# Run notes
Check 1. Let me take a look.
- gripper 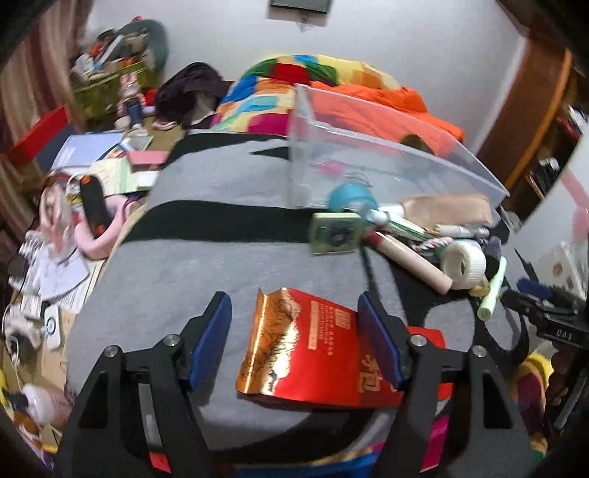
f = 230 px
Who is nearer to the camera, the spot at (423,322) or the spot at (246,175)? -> the spot at (423,322)
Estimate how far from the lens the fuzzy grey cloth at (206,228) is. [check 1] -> 15.4 cm
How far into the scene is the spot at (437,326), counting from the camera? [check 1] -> 13.1 cm
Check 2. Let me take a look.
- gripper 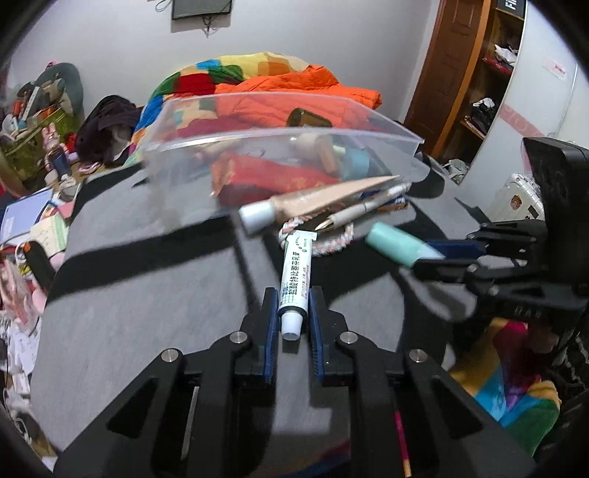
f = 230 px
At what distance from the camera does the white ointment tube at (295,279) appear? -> 12.3 cm
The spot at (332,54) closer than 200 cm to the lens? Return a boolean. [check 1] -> true
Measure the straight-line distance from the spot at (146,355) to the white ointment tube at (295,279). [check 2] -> 10.0 cm
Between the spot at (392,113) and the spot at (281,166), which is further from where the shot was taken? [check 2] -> the spot at (392,113)
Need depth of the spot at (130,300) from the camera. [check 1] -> 10.7 cm
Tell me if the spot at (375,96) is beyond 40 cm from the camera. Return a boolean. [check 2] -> true
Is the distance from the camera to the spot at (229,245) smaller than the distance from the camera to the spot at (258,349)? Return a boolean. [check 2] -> false
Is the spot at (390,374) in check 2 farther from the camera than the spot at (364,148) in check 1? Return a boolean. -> false
